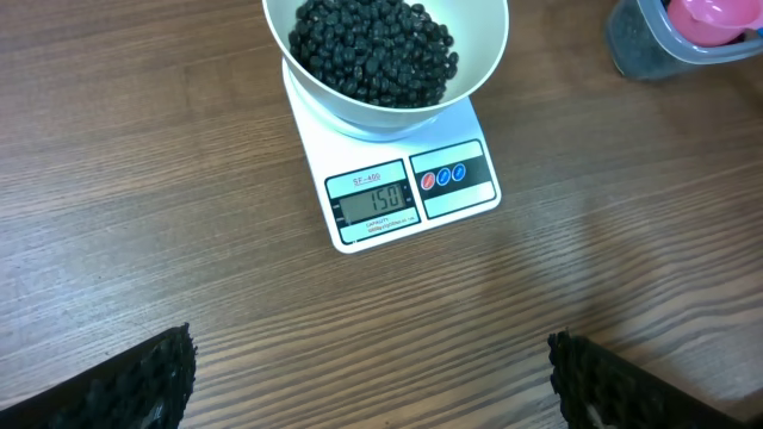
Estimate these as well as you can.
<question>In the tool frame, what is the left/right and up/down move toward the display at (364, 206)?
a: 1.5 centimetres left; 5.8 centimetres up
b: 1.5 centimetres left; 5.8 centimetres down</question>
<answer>b: 1.5 centimetres left; 5.8 centimetres down</answer>
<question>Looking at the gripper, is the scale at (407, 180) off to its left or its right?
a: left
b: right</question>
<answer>b: right</answer>
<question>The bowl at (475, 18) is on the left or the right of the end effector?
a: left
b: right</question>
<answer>b: right</answer>
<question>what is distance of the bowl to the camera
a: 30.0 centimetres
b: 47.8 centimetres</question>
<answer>a: 30.0 centimetres</answer>
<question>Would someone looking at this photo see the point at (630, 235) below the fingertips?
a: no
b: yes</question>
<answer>a: no</answer>
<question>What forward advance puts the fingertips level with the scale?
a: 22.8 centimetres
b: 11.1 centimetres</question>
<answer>a: 22.8 centimetres</answer>
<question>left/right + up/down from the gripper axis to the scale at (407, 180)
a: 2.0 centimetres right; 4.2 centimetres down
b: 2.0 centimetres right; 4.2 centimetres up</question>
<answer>a: 2.0 centimetres right; 4.2 centimetres down</answer>
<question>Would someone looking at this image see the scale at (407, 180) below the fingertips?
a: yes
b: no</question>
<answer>b: no</answer>
